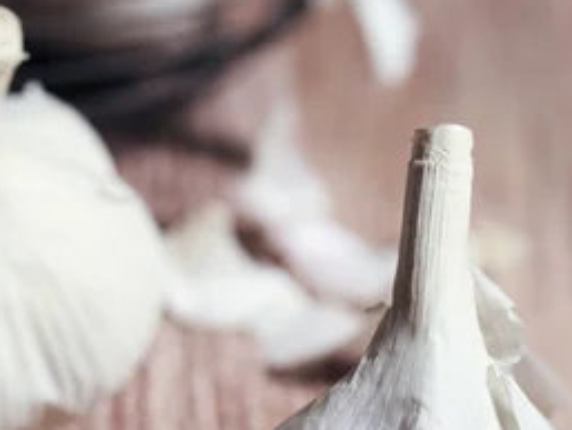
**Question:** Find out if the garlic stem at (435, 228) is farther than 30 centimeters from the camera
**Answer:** Yep.

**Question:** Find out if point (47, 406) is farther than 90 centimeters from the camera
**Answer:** Nope.

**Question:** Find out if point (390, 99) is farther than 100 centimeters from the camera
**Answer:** Nope.

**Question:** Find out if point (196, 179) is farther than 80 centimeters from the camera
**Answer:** Nope.

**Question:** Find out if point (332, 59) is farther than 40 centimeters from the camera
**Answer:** Yep.

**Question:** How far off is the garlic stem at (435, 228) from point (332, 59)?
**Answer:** 0.192 meters.

